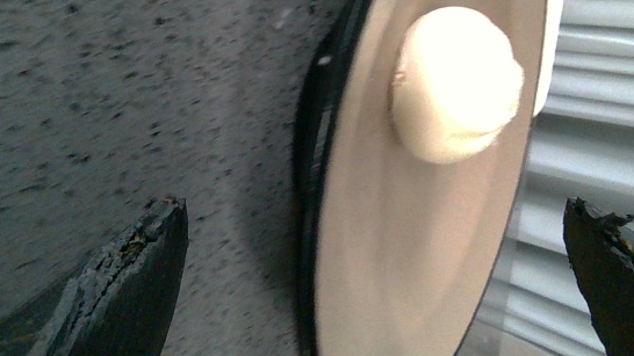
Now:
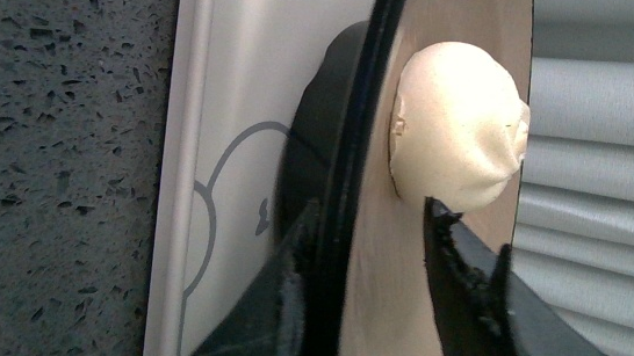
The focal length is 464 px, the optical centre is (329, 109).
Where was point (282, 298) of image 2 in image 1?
on the gripper
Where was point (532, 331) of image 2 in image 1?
on the gripper
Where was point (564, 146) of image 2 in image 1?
out of view
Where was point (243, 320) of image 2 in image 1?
on the gripper
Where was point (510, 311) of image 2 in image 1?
on the gripper
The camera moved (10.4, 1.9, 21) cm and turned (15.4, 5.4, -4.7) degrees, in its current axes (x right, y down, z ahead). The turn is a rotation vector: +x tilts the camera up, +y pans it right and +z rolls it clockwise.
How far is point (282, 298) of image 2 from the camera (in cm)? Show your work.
Match in image 1: it moves with the camera, so can't triangulate
Depth ≈ 6.8 cm
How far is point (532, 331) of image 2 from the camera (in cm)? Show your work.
Match in image 1: it moves with the camera, so can't triangulate
Depth ≈ 6.3 cm
